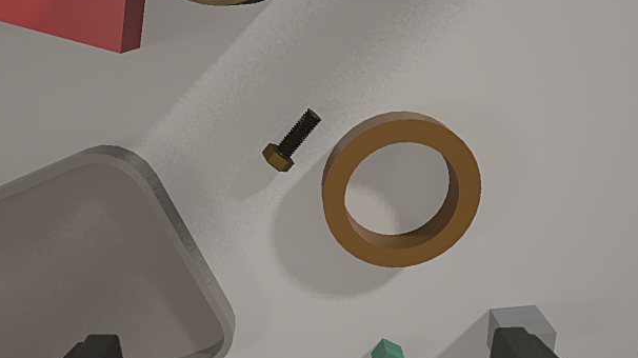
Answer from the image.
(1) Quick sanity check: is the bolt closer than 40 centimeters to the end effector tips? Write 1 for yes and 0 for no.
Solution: 1
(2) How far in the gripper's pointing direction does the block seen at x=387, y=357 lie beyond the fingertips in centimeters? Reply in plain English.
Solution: Close to 22.7 centimeters.
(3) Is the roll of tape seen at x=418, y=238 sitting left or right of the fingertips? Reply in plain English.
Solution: Confirmed: right.
